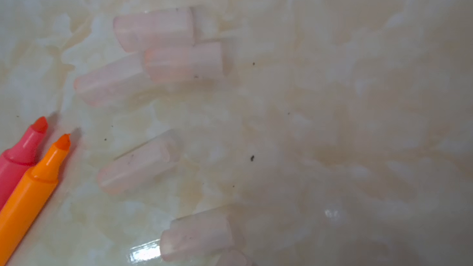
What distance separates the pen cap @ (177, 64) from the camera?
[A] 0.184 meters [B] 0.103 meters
B
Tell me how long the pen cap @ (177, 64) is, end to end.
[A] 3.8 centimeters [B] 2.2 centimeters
A
